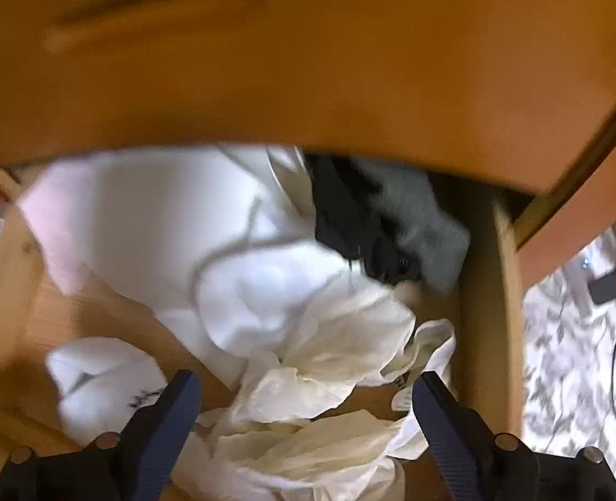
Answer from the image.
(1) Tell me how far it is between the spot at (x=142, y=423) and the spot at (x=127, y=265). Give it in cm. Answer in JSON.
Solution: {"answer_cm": 13.7}
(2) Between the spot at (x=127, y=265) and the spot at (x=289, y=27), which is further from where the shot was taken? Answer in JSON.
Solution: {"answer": "spot at (x=127, y=265)"}
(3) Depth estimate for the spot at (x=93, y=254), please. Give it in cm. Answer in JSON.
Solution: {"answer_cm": 18.7}
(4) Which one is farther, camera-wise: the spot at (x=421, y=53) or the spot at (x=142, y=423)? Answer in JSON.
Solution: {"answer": "spot at (x=421, y=53)"}
